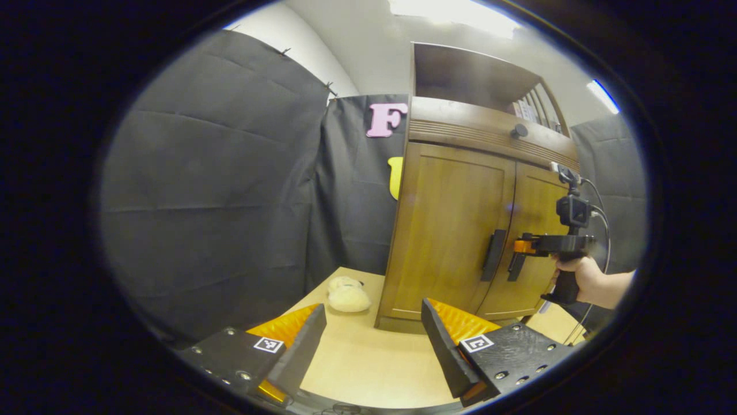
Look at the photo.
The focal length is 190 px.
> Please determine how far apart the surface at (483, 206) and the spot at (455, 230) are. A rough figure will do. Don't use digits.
one hundred thirteen millimetres
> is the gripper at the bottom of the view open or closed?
the gripper is open.
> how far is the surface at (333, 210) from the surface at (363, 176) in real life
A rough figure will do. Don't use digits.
three hundred eighty millimetres
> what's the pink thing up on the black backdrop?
it's a pink letter f.
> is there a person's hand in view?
yes, on the right
